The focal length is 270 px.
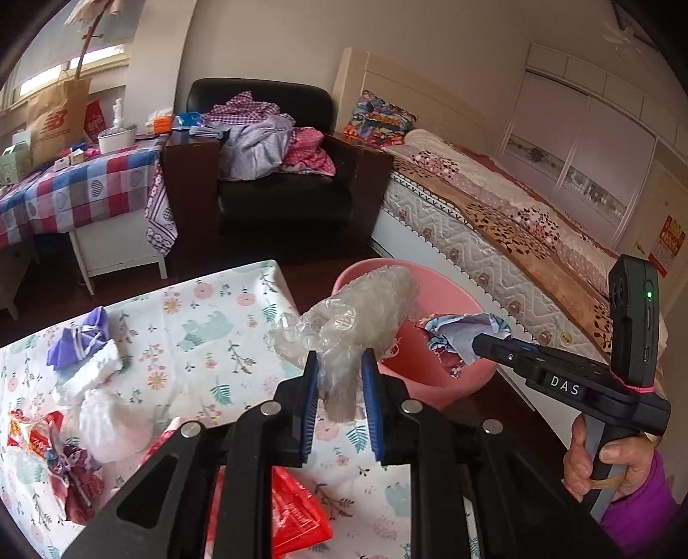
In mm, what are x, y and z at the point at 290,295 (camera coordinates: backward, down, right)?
(-334, 5, -65)

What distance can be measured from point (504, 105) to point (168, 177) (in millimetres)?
3135

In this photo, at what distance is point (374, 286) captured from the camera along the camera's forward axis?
0.145 metres

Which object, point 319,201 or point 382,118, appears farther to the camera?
point 382,118

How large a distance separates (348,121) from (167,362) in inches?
62.67

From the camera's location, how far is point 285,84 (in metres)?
1.068

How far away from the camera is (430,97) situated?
4.916ft

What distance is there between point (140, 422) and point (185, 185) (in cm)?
75.0

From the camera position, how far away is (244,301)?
0.304 meters

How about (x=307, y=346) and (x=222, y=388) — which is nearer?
(x=307, y=346)

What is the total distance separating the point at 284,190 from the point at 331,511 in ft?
3.181

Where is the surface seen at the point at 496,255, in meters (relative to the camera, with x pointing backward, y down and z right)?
(-0.792, -0.126, 0.528)

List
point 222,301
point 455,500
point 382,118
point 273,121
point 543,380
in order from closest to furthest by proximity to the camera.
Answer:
point 455,500 → point 543,380 → point 222,301 → point 273,121 → point 382,118

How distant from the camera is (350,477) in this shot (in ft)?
0.600

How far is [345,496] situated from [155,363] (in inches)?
8.52

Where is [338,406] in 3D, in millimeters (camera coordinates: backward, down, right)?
(-116, 53, -1)

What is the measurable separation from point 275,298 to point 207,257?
72.2cm

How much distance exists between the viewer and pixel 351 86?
121.7 cm

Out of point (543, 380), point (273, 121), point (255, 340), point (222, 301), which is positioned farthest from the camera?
point (273, 121)

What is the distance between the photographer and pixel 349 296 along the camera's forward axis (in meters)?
0.140

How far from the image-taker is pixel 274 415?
0.074 meters

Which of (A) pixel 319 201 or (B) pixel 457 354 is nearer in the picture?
(B) pixel 457 354

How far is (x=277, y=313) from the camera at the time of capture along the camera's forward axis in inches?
11.75
